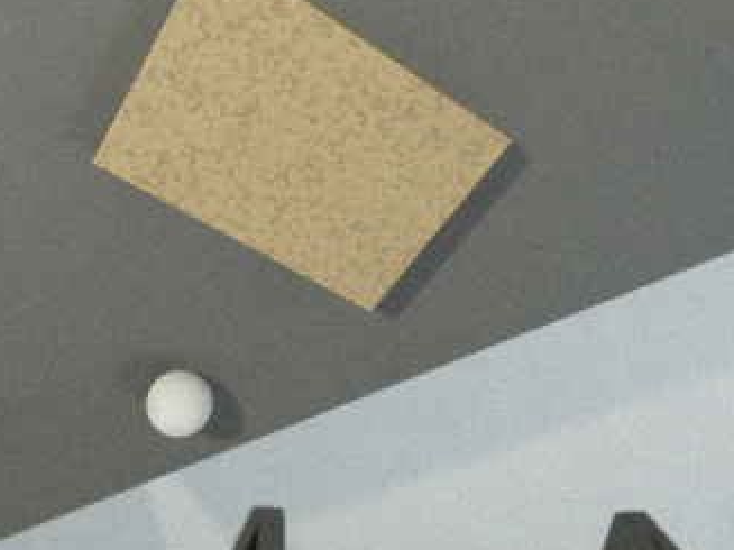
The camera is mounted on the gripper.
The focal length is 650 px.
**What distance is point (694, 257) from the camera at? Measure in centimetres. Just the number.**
40.1

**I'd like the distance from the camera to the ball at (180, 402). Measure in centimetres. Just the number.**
37.7

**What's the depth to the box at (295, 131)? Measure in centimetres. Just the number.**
30.7

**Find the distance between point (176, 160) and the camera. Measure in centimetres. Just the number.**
30.8

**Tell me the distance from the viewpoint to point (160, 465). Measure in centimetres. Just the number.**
45.0

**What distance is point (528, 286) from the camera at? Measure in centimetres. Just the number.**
40.0

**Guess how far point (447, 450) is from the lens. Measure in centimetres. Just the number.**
135.8

